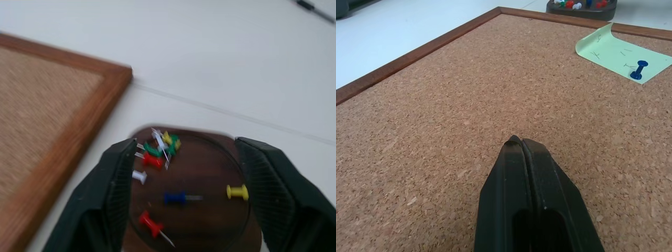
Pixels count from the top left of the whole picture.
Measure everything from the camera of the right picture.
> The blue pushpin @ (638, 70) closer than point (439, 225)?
No
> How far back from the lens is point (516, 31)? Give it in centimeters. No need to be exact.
22 cm
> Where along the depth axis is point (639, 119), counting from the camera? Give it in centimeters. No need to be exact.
12 cm
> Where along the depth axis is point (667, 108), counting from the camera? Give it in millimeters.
124 mm
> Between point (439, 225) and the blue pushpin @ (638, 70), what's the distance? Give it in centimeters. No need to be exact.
16 cm
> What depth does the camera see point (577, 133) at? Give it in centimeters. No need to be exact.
12 cm
